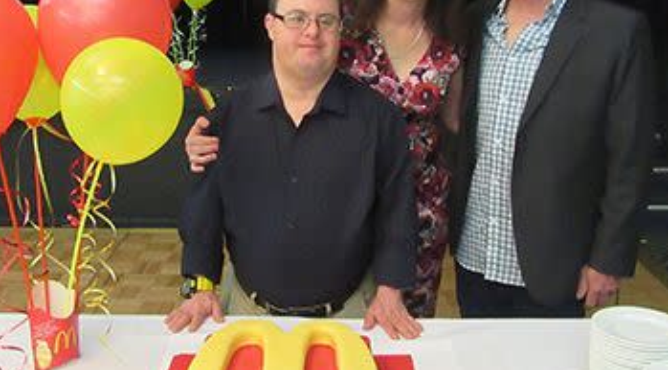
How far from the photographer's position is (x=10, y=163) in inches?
183

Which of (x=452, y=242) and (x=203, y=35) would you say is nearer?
(x=452, y=242)

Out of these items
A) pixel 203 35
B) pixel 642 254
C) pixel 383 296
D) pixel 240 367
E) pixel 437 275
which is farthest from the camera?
pixel 203 35

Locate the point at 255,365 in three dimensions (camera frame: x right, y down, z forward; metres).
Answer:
(-0.12, 0.27, 1.30)

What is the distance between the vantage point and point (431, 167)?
2037 millimetres

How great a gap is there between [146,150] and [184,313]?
0.42 meters

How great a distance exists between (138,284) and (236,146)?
2.20 metres

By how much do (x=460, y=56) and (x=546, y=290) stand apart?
0.59 m

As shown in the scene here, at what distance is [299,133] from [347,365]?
0.63m

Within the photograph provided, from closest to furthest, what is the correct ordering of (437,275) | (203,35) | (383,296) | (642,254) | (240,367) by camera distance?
(240,367)
(383,296)
(437,275)
(642,254)
(203,35)

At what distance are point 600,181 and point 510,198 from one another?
21 centimetres

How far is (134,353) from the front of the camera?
152 centimetres

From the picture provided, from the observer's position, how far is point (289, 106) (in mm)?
1780

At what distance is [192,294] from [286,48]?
571 millimetres

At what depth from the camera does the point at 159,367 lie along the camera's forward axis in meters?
1.47

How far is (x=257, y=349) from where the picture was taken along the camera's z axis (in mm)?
1354

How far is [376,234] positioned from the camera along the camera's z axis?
5.99 feet

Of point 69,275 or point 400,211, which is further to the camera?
point 400,211

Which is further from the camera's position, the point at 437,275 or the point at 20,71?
the point at 437,275

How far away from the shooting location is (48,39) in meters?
1.36

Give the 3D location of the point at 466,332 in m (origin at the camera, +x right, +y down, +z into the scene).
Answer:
(0.25, 0.28, 1.61)

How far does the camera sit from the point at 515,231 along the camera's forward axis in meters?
1.98

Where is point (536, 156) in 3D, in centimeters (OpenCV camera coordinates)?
(46, -6, 193)
